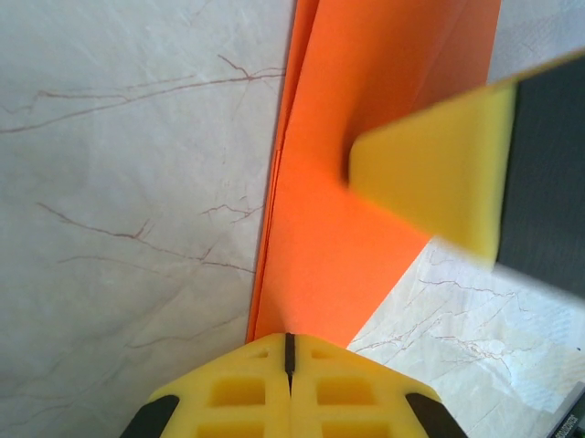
In the wrist view, how should the gripper be shifted to sit in line with the orange paper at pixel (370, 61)? Answer in a sentence.
The in-plane displacement between the gripper axis and the orange paper amounts to 0.8 in to the right and 2.7 in up.
From the camera, how far is the orange paper? Answer in a sentence.
The orange paper lies at roughly 3.7 in from the camera.
